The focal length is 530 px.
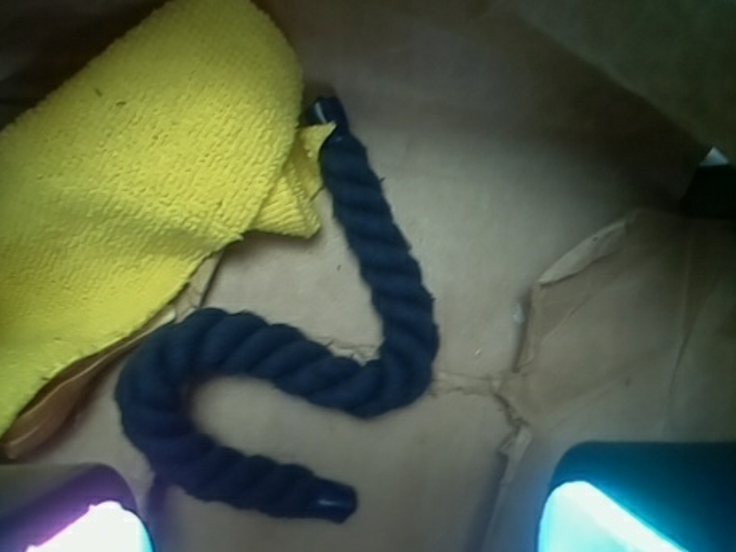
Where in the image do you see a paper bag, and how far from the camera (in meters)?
[582,239], 0.163 meters

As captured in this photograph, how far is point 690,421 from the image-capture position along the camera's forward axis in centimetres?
15.3

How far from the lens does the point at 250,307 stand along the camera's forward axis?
0.162 metres

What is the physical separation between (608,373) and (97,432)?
0.154m

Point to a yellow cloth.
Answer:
(84, 223)

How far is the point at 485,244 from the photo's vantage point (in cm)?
16.7

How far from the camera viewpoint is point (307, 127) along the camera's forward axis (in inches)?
6.44

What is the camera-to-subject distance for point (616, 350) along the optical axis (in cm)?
15.5

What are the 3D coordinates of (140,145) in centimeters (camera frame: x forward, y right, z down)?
(14.4, -6.3, -3.7)

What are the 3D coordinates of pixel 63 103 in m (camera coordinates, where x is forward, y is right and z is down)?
(0.141, -0.085, -0.049)

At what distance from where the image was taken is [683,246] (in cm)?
15.8

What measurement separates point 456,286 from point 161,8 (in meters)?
0.115

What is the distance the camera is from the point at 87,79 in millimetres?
141

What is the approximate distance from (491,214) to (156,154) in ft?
0.330

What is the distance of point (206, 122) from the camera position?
14.5 cm

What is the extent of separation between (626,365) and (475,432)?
4.7 centimetres
